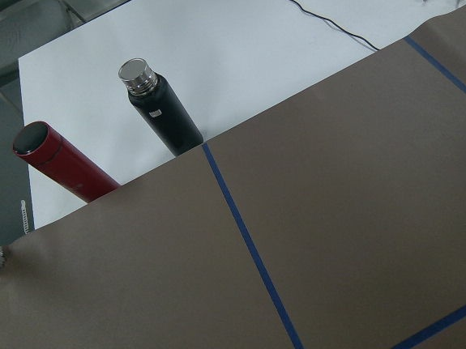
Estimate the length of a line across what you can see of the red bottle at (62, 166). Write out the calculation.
Physical size ≈ 6.1 cm
Endpoints: (52, 179), (77, 149)
Apparent size = √((77 - 52)² + (179 - 149)²) = 39 px
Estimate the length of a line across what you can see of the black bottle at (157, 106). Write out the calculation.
Physical size ≈ 6.5 cm
Endpoints: (142, 116), (175, 95)
Apparent size = √((175 - 142)² + (116 - 95)²) = 39 px
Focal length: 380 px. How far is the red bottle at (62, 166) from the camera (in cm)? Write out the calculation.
Distance from the camera = focal length × physical size / apparent size = 380 × 6.1 / 39 = 59.4 cm
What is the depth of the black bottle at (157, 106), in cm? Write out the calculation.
Distance from the camera = focal length × physical size / apparent size = 380 × 6.5 / 39 = 63.3 cm
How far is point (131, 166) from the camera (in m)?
0.788
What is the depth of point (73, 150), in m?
0.610
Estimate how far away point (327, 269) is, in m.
0.492
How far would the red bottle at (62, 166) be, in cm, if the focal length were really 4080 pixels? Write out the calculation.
Distance from the camera = focal length × physical size / apparent size = 4080 × 6.1 / 39 = 638.2 cm
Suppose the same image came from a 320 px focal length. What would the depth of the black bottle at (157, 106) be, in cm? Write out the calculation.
Distance from the camera = focal length × physical size / apparent size = 320 × 6.5 / 39 = 53.3 cm
